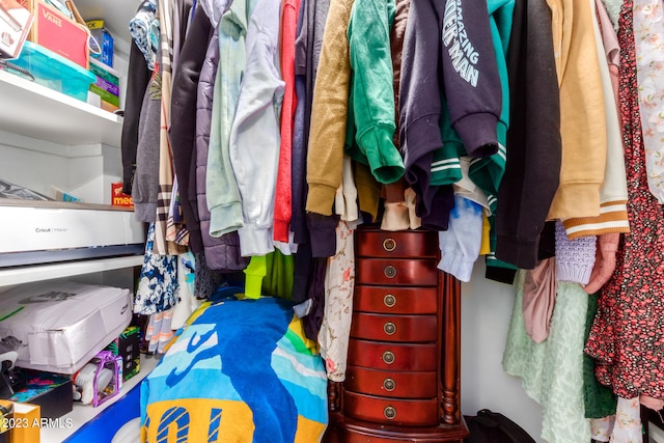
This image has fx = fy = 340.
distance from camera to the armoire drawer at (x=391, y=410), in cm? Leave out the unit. 106.0
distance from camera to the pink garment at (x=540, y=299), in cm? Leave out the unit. 108.8
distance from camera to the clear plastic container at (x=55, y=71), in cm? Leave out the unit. 101.2
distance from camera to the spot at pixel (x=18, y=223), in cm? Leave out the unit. 89.9
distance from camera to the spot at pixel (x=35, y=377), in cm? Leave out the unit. 99.9
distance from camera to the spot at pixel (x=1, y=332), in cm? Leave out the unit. 99.5
